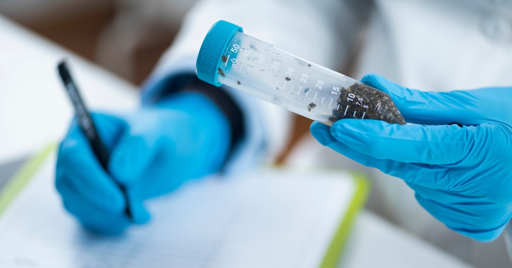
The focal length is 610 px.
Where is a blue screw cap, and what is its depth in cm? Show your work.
Pixel: (214, 50)
Edges: (202, 80), (226, 21)
Span in pixels = sqrt((226 - 202)**2 + (80 - 21)**2) = 64 px
True span ~ 3.4 cm
Depth = focal length * true span / span in pixels = 610 * 3.4 / 64 = 32.4 cm
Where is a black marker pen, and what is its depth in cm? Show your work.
Pixel: (88, 125)
Edges: (59, 63), (131, 219)
Span in pixels = sqrt((131 - 59)**2 + (219 - 63)**2) = 172 px
True span ~ 11.5 cm
Depth = focal length * true span / span in pixels = 610 * 11.5 / 172 = 40.8 cm
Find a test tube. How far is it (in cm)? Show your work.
Pixel: (288, 79)
Edges: (200, 48), (405, 120)
Span in pixels = sqrt((405 - 200)**2 + (120 - 48)**2) = 217 px
True span ~ 11.8 cm
Depth = focal length * true span / span in pixels = 610 * 11.8 / 217 = 33.2 cm
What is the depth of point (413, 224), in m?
0.499
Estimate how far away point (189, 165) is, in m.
0.476
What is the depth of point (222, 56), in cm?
32.7
